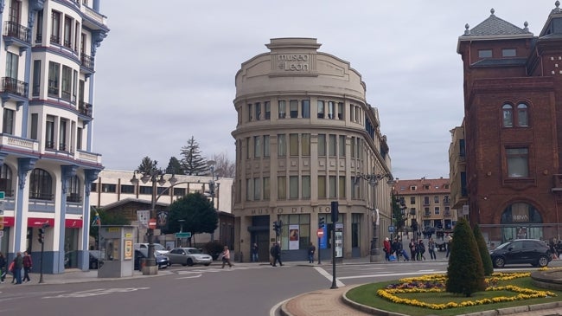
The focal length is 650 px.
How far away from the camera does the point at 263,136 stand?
57.4 metres

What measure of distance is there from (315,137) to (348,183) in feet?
17.0

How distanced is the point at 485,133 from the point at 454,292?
4114 centimetres

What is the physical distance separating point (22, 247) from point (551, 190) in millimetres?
41093

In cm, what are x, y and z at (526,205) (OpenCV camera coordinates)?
(2069, 401, 5497)

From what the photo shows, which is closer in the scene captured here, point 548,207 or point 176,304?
point 176,304

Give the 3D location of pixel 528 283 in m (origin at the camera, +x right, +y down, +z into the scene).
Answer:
(7.79, 3.94, 20.48)

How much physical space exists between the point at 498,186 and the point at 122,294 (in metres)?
40.2

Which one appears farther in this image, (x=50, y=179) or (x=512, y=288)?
(x=50, y=179)

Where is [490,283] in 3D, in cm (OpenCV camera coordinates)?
(676, 404, 2100)

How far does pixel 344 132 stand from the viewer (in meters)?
58.1

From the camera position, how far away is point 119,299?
2172cm

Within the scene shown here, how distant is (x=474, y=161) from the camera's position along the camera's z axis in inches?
2448

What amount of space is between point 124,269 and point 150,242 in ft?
7.05

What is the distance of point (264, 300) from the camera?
20.7m

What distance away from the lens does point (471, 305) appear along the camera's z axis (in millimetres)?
15680

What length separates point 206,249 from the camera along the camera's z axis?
64.8 m

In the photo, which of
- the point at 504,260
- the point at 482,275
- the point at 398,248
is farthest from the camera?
the point at 398,248

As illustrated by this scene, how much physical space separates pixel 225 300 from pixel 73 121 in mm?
24699

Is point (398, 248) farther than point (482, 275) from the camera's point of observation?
Yes

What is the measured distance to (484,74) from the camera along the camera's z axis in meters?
66.4

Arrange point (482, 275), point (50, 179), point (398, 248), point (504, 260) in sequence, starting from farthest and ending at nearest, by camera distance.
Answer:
point (398, 248) > point (50, 179) > point (504, 260) > point (482, 275)

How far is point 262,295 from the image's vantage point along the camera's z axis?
73.7ft
